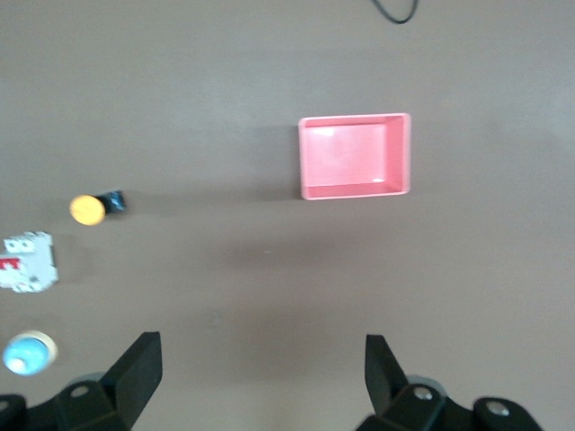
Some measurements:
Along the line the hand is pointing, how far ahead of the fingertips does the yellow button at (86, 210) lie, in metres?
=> 0.291 metres
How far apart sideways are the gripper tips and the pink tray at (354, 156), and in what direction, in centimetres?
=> right: 11.3 centimetres
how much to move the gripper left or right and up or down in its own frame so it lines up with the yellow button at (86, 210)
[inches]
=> left: 9.8 inches, then up: 1.4 inches
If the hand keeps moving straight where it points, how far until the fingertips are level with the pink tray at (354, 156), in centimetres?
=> 38.3 centimetres
